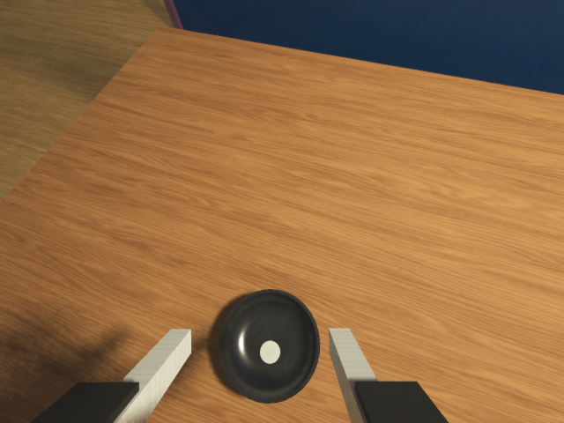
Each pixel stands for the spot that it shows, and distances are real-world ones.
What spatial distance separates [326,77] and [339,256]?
291 millimetres

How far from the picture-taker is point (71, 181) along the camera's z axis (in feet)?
1.131

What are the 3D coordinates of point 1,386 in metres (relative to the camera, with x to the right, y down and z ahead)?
(-0.273, 0.170, 0.246)

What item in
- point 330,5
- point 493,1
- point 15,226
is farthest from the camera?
point 330,5

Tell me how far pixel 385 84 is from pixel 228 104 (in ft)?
0.799

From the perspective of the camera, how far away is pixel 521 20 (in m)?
0.364

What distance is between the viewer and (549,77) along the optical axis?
41.2 cm

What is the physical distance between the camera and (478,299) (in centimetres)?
25.5

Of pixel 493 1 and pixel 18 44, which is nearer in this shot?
pixel 493 1

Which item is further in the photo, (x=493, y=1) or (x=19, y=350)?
(x=493, y=1)

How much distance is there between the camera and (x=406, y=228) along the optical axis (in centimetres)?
29.0

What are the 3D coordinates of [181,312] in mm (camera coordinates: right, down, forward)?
(-106, 106, 265)

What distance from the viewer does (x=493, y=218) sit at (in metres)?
0.289

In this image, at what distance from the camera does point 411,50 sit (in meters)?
0.446

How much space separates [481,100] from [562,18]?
14.5cm

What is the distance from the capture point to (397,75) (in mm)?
396

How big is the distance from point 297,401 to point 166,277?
0.182 metres
